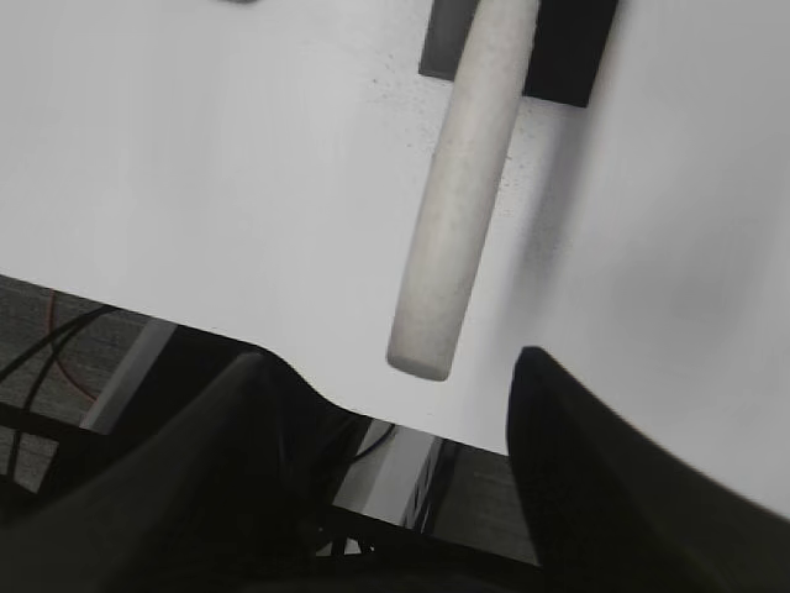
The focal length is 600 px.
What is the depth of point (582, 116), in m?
0.28
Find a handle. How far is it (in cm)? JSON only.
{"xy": [470, 153], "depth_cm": 14.8}
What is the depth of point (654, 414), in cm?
31.4
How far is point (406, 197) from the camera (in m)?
0.30
